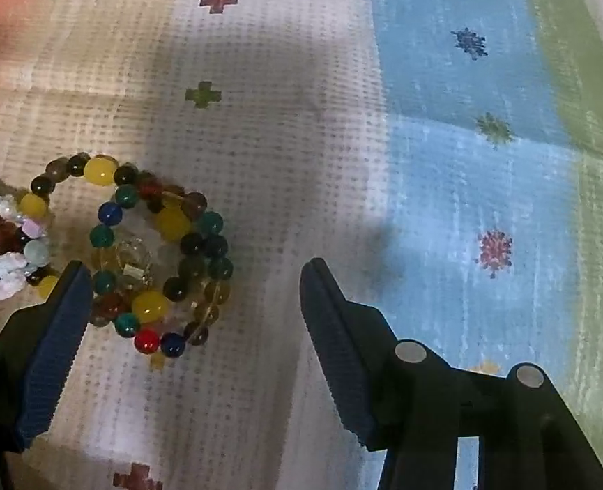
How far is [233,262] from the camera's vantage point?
0.17 meters

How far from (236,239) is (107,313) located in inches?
2.32

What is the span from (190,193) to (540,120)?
18.9 centimetres

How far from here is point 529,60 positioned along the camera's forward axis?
0.706 feet

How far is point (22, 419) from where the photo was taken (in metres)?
0.06

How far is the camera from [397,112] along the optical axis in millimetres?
189

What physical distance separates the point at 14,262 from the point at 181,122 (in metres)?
0.09

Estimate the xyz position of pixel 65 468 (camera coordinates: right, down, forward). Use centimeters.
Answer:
(-8.7, 9.6, 13.9)

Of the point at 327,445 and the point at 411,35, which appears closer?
the point at 327,445

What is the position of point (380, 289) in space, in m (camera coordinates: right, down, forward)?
(0.033, 0.019, 0.173)

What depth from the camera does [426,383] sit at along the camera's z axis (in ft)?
0.25

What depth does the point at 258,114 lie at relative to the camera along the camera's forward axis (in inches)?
7.09

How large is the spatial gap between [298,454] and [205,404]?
4.1 centimetres

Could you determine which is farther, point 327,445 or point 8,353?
point 327,445

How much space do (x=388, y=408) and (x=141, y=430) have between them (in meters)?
0.11

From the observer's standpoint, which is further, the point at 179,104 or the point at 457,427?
the point at 179,104

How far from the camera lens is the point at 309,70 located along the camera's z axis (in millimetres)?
188

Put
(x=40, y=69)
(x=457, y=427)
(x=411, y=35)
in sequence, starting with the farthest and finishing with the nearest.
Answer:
(x=411, y=35)
(x=40, y=69)
(x=457, y=427)

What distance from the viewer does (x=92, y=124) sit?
16.9 centimetres

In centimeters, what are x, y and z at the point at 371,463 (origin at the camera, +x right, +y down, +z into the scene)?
(3.2, 8.8, 15.7)

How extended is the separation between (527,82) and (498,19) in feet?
0.15

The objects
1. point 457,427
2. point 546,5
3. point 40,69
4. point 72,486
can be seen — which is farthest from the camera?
point 546,5

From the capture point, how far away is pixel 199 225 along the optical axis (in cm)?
16.5
